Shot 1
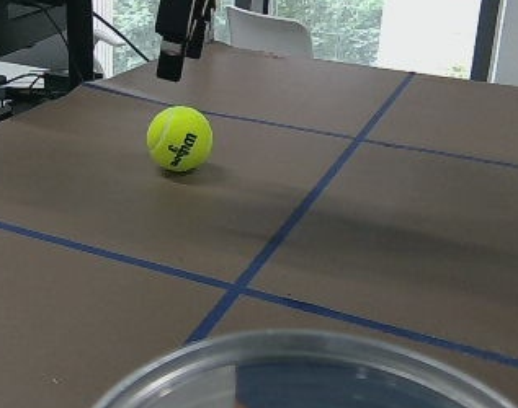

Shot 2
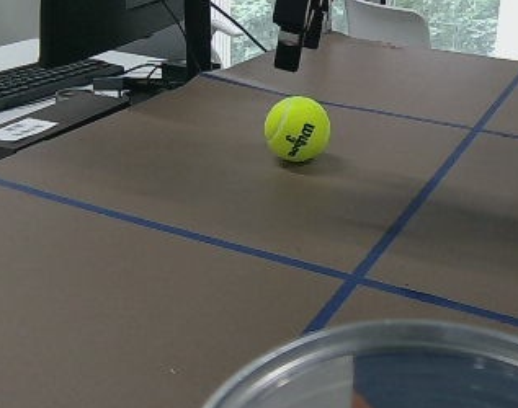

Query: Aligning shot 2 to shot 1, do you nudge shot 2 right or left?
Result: left
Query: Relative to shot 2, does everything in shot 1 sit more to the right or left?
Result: left
